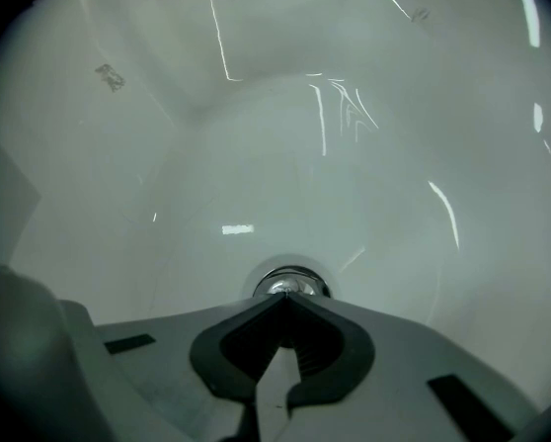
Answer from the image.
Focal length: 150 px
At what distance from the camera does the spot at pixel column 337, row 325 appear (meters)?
0.068 meters
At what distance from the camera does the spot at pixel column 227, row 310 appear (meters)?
0.084 meters
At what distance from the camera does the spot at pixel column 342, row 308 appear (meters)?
0.079 meters
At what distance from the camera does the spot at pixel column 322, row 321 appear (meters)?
0.075 meters
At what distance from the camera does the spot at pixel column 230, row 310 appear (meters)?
0.084 meters
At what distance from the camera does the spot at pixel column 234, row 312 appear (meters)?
0.083 meters
